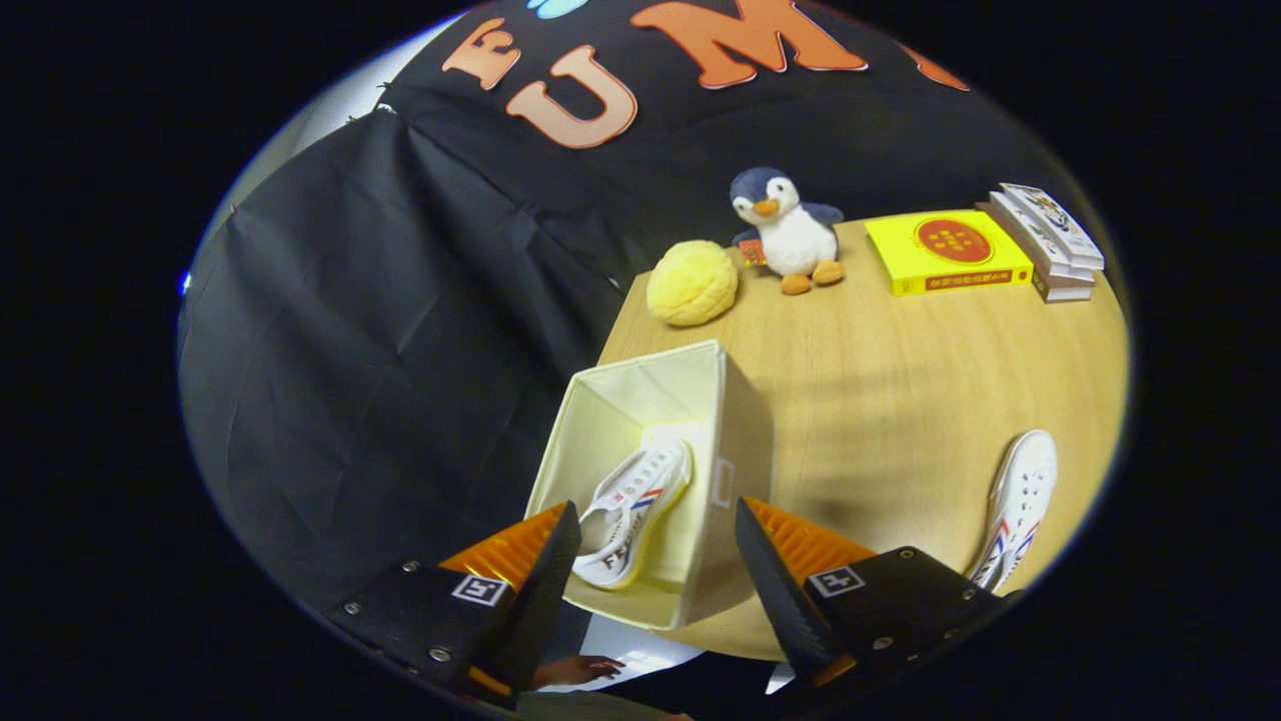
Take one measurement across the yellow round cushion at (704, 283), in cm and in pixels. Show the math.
Physical span ≈ 14.8 cm
Endpoints: (647, 283), (739, 283)
Span in pixels = 739 − 647 = 92 px
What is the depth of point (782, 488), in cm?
31.6
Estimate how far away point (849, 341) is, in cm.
36.9
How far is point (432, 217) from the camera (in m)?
0.677
